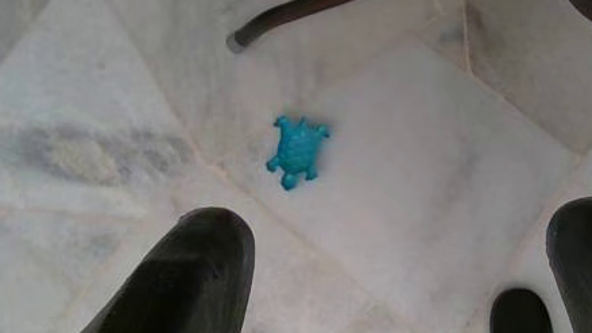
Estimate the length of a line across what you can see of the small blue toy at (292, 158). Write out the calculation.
Real span ≈ 9.0 cm
Edge pixels: (284, 188), (304, 119)
Span in pixels = sqrt((304 - 284)^2 + (188 - 119)^2) = 72 px
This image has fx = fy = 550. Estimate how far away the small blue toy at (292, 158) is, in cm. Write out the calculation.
Depth = focal length * real span / span in pixels = 550 * 9.0 / 72 = 68.8 cm
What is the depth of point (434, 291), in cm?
66.0
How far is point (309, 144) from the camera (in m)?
0.685
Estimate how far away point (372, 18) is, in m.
0.709
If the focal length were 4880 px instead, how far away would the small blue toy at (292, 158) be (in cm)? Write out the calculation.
Depth = focal length * real span / span in pixels = 4880 * 9.0 / 72 = 610.0 cm
